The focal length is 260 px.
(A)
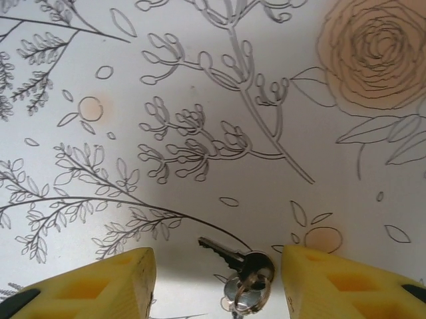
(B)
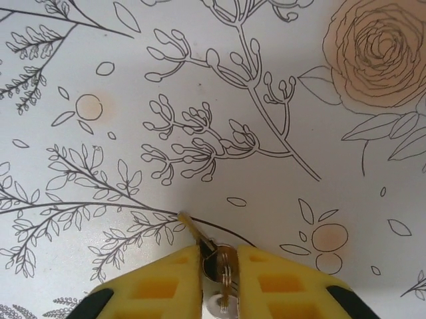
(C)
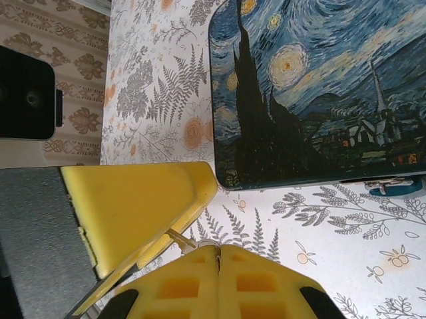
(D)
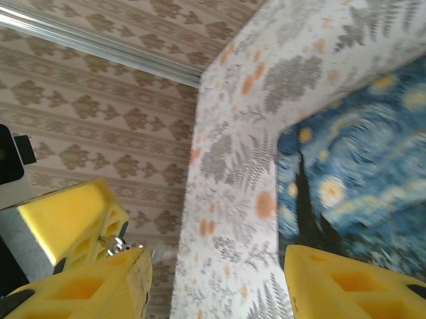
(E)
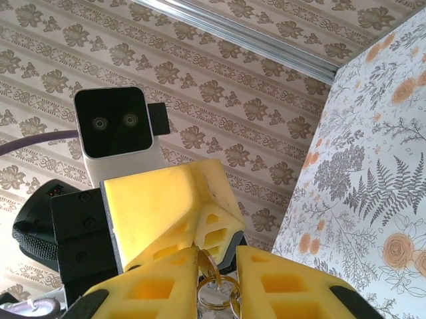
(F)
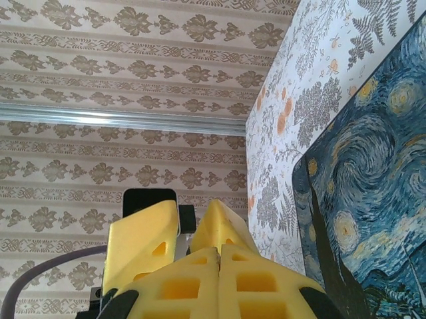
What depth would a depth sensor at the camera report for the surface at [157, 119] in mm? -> 833
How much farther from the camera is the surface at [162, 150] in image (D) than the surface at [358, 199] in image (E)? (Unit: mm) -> 392
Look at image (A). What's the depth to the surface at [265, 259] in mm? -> 94
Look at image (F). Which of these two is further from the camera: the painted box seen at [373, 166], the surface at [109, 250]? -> painted box seen at [373, 166]
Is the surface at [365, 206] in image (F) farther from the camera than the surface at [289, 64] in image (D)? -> no
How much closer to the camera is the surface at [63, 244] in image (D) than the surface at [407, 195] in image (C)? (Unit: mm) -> 27
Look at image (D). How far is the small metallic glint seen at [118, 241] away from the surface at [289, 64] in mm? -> 341
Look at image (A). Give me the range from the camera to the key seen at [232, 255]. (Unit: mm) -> 95
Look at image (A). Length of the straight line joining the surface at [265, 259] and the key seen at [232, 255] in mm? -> 12
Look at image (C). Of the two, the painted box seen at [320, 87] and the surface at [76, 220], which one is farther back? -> painted box seen at [320, 87]
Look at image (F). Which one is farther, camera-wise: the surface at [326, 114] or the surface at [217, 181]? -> surface at [217, 181]
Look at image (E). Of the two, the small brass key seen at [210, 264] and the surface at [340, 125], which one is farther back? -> surface at [340, 125]
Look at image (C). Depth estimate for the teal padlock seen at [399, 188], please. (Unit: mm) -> 132
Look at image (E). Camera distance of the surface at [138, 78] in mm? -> 729
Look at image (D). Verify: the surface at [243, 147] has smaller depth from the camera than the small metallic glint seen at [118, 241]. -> no
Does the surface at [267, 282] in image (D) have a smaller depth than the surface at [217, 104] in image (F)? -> yes
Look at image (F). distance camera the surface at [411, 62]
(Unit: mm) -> 107
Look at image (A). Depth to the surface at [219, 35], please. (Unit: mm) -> 81
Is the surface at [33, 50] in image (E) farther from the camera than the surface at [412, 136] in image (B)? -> yes
